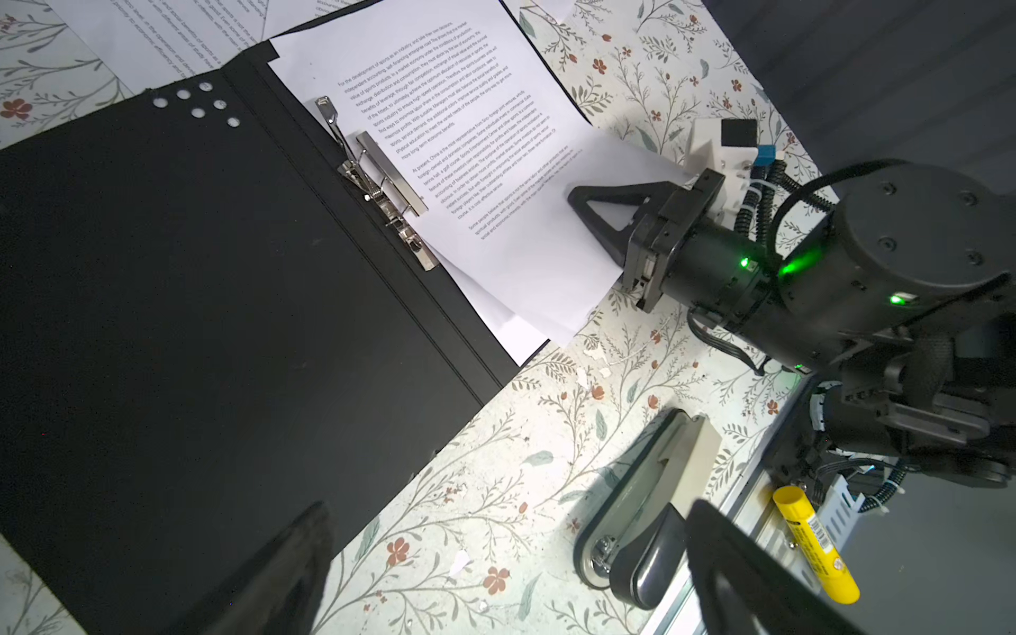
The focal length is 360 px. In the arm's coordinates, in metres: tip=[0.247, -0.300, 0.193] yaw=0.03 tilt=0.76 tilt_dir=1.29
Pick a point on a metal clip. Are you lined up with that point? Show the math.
Metal clip: at (379, 181)
Spot straight below the gripper: (435, 454)
Error right in the image ≈ -0.053 m
Error up in the image ≈ 0.193 m
Image right, in the arm's axes = (cos(yaw), sin(yaw)) = (cos(0.03), sin(0.03)) = (1.000, 0.030)
Image up, in the arm's axes = (-sin(yaw), cos(yaw)) = (-0.030, 1.000)
Move = error right × image right + error up × image up = -0.053 × (1.000, 0.030) + 0.193 × (-0.030, 1.000) = (-0.059, 0.191) m
Goal = tip + move = (0.247, -0.300) + (-0.059, 0.191) = (0.188, -0.109) m
Length of the move = √((-0.059)² + 0.191²) = 0.200 m
Lined up (within 0.02 m)? 0.200 ≥ 0.02, so no
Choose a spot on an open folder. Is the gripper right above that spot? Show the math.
Open folder: at (220, 275)
Spot straight below the gripper: (435, 454)
Error right in the image ≈ -0.148 m
Error up in the image ≈ 0.110 m
Image right, in the arm's axes = (cos(yaw), sin(yaw)) = (cos(0.03), sin(0.03)) = (1.000, 0.030)
Image up, in the arm's axes = (-sin(yaw), cos(yaw)) = (-0.030, 1.000)
Move = error right × image right + error up × image up = -0.148 × (1.000, 0.030) + 0.110 × (-0.030, 1.000) = (-0.151, 0.106) m
Goal = tip + move = (0.247, -0.300) + (-0.151, 0.106) = (0.096, -0.194) m
Length of the move = √((-0.151)² + 0.106²) = 0.184 m
Lined up (within 0.02 m)? 0.184 ≥ 0.02, so no
